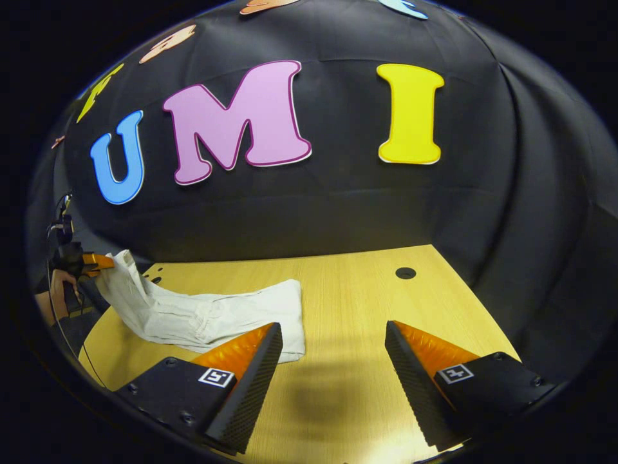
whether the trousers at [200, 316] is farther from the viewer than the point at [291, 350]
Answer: Yes.
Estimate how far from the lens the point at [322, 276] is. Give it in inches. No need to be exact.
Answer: 22 inches.
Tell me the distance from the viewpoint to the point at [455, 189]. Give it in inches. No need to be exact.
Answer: 18 inches.
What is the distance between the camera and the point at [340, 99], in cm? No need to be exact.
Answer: 37 centimeters.
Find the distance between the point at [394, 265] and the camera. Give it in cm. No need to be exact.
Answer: 53 centimeters.
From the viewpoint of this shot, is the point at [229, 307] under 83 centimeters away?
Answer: Yes.
